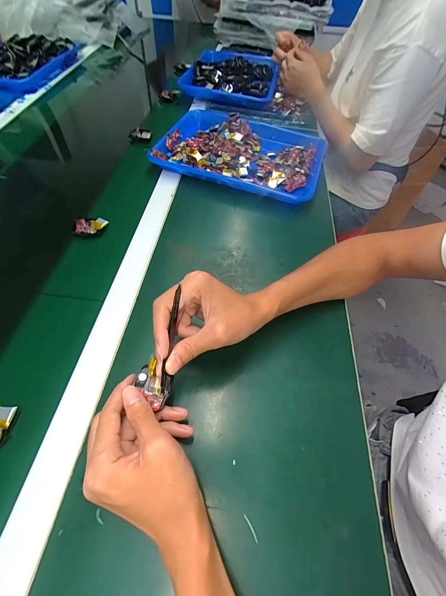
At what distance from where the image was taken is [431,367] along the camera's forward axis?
43.75 inches

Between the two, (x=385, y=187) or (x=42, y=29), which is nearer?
(x=385, y=187)

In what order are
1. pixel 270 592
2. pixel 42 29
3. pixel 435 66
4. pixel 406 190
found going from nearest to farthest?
pixel 270 592 → pixel 435 66 → pixel 42 29 → pixel 406 190

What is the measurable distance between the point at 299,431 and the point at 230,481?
0.09 m

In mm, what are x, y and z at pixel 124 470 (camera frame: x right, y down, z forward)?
(-76, 131, 211)

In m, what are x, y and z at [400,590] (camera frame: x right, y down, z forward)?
(0.227, 0.374, 0.356)

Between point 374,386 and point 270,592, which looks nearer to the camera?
point 270,592

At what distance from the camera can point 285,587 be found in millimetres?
236

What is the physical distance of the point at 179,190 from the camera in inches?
21.14

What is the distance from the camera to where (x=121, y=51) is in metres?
1.01

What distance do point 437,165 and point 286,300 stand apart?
142.5cm

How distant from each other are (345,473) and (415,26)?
758 mm

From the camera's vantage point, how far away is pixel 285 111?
723 mm

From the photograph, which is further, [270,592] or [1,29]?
[1,29]

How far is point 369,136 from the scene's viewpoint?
618 mm

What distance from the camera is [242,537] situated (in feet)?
0.82

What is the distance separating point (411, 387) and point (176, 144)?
1.17m

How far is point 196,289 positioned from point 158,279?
157mm

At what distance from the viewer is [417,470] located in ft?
1.05

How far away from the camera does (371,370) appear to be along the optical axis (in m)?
1.09

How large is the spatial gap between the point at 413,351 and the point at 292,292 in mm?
1100

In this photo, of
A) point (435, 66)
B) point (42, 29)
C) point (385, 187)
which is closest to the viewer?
point (435, 66)

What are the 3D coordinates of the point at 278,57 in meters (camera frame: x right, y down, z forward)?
(0.147, -0.639, 0.729)
